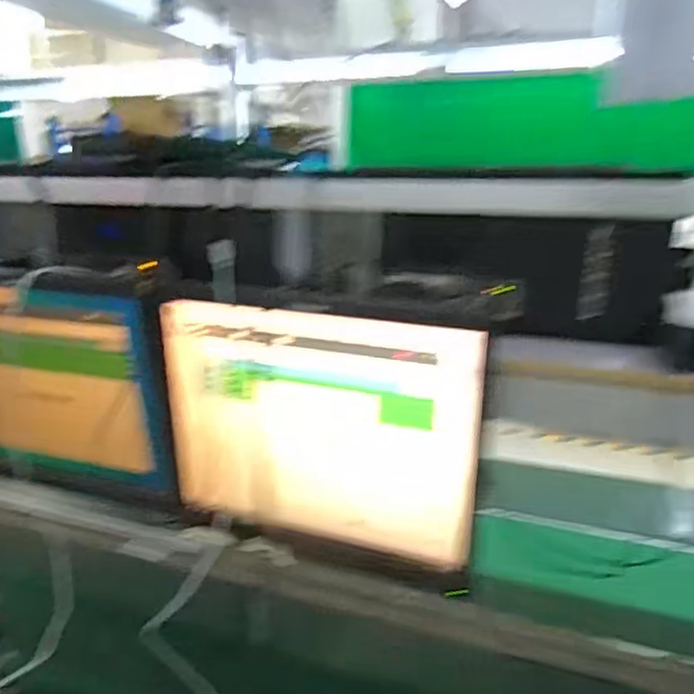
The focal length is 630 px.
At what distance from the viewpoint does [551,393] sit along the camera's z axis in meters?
0.650

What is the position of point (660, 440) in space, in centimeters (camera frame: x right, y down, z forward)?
(29.5, 8.9, 60.7)

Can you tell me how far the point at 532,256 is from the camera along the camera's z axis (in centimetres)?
70.5

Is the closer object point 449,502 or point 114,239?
point 449,502

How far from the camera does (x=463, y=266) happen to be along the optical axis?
0.739 metres

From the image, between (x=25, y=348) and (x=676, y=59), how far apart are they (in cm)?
73.6

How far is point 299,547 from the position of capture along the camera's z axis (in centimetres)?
77.1

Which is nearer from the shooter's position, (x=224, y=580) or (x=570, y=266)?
(x=570, y=266)

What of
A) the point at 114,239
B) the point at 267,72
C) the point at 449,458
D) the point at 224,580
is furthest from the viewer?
the point at 267,72

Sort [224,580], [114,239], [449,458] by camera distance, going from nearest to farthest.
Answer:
1. [449,458]
2. [114,239]
3. [224,580]

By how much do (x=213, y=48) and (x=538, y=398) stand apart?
1.338 m

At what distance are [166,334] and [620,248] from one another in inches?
19.31

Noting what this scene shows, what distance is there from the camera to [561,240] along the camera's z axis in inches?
27.10

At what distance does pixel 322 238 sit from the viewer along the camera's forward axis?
758 millimetres

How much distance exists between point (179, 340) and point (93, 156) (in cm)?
32.2

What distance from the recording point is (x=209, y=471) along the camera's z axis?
28.77 inches

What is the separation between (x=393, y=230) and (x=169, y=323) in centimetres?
27.9

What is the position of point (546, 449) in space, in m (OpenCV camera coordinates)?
(0.202, 0.105, 0.650)

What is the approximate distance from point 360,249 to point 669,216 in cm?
32.1

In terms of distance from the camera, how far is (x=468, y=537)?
65.4 centimetres

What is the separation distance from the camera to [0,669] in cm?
101.5

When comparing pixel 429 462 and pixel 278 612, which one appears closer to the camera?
pixel 429 462

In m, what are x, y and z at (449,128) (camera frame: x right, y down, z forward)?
(0.163, -0.349, 1.030)
